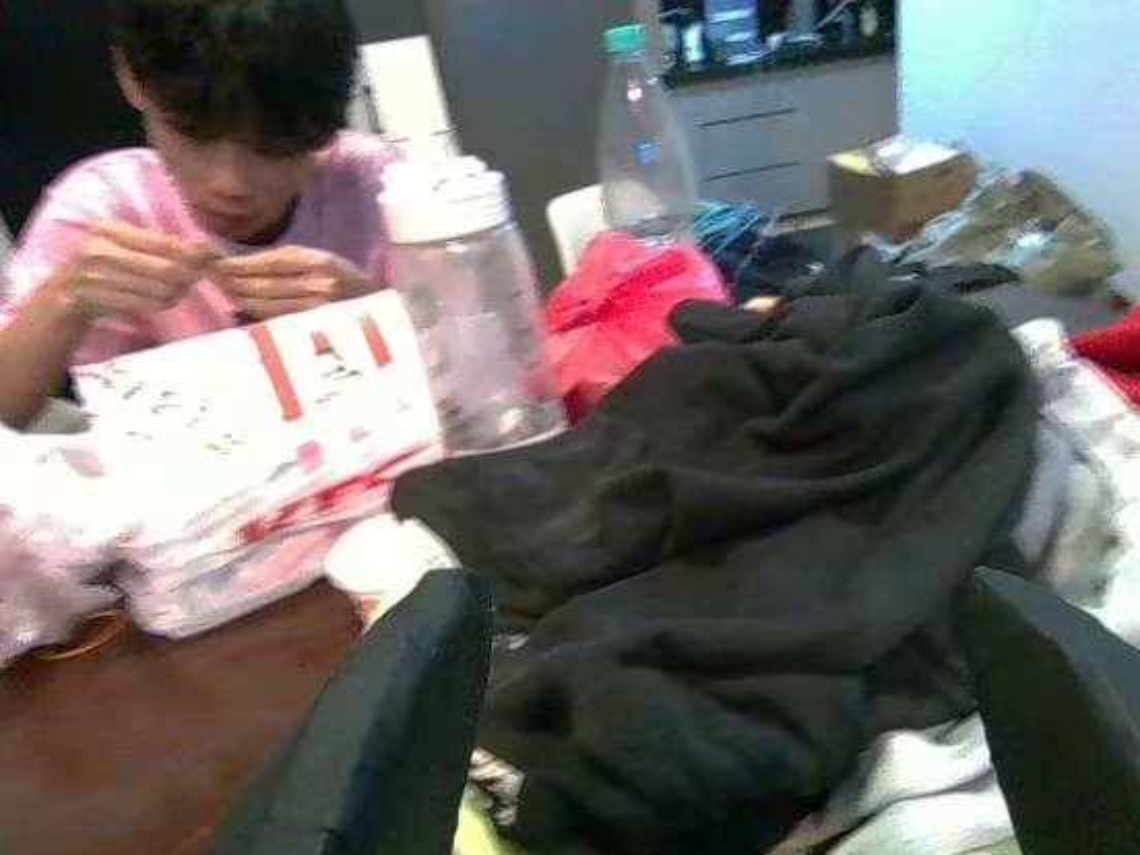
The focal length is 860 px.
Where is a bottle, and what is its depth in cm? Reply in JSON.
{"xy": [645, 164], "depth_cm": 67.4}
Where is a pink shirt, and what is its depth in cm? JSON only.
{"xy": [127, 186], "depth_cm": 84.5}
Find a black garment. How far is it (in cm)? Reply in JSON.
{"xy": [732, 558], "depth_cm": 29.4}
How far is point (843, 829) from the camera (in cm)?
21.3
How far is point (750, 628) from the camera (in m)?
0.217
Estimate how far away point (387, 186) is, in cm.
43.2
